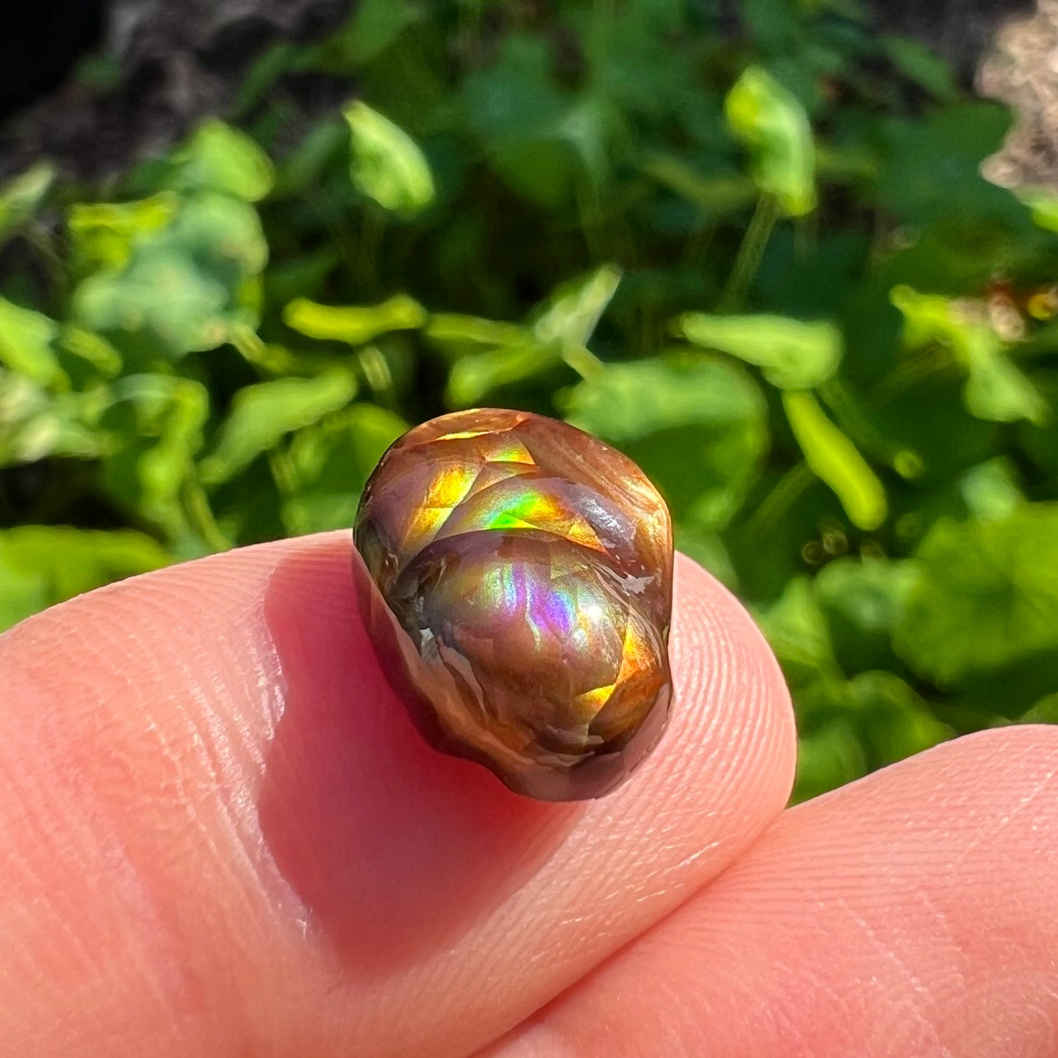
Query: From where this photo was taken, how far away is the leaf stem near (750, 253), in inches?
Result: About 13.8 inches from the camera.
Query: Is point (599, 771) farther from the camera than the green leaf near (682, 430)? (Y/N)
Result: N.
Query: what is distance of point (729, 529) to the camera
I need it in inches.
Result: That's 12.7 inches.
